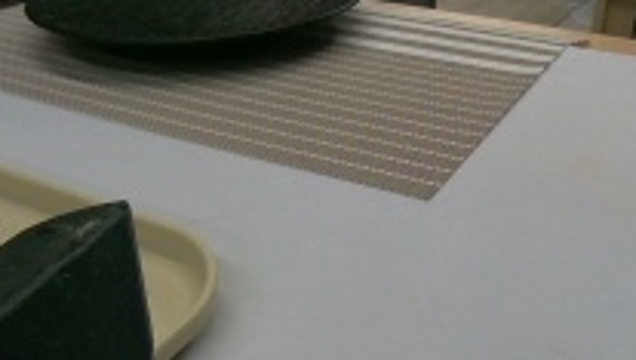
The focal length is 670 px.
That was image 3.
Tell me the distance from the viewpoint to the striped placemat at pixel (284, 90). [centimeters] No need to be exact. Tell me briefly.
37 cm.
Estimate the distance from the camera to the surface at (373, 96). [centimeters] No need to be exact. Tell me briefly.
The surface at (373, 96) sits about 35 cm away.
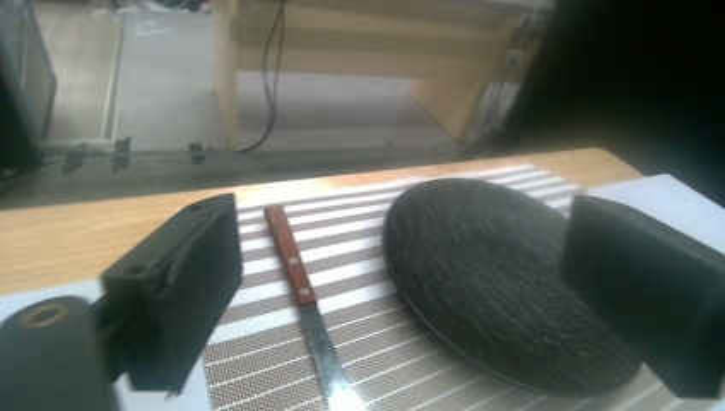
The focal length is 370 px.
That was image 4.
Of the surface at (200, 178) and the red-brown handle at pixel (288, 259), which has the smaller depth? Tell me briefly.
Looks like the red-brown handle at pixel (288, 259).
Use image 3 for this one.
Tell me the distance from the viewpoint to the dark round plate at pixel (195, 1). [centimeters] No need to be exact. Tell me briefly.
About 49 cm.
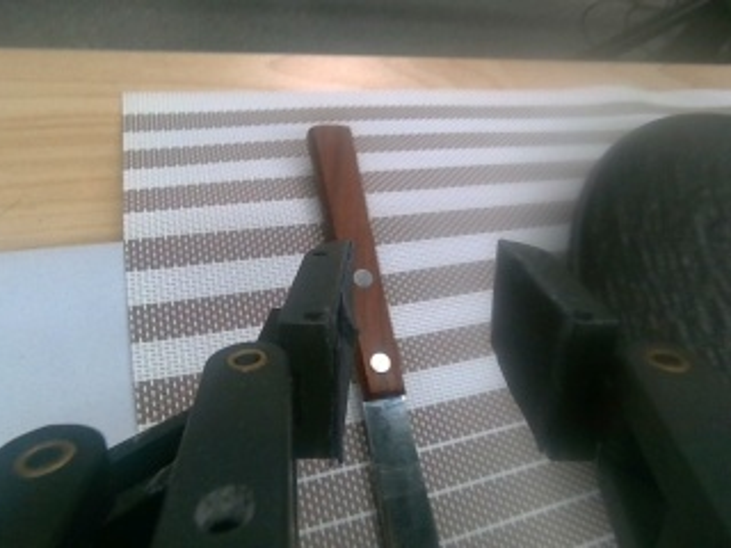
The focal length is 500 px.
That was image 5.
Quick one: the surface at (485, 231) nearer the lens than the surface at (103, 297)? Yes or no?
No
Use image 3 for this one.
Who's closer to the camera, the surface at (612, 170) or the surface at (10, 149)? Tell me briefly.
The surface at (612, 170) is closest.
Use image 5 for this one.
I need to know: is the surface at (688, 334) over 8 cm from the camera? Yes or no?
Yes
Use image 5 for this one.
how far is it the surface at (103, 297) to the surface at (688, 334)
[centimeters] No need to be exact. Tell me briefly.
I get 19 cm.
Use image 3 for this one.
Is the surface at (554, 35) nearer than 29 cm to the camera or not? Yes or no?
No
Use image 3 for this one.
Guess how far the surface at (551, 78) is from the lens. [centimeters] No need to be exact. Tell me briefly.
Estimated at 37 cm.
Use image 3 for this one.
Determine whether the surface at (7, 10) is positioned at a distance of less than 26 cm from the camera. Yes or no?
No
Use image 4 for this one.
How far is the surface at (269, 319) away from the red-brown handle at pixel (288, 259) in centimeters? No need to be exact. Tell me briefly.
Around 5 cm, point to point.
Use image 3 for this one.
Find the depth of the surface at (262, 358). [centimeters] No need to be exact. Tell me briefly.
Somewhere near 19 cm.
